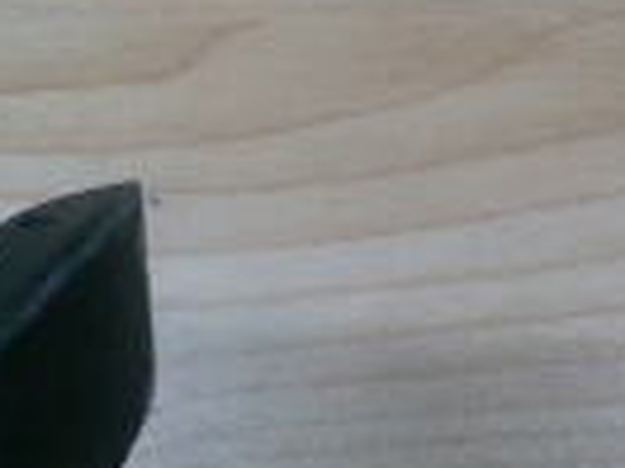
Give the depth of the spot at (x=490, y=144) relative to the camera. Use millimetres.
The camera is 151 millimetres from the spot at (x=490, y=144).

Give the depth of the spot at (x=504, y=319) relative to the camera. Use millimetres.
The camera is 133 millimetres from the spot at (x=504, y=319).

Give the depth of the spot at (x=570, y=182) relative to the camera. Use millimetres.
The camera is 145 millimetres from the spot at (x=570, y=182).

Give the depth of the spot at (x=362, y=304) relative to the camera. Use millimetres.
The camera is 138 millimetres from the spot at (x=362, y=304).

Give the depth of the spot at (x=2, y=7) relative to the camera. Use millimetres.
The camera is 185 millimetres from the spot at (x=2, y=7).

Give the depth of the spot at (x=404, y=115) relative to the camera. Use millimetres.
The camera is 157 millimetres from the spot at (x=404, y=115).

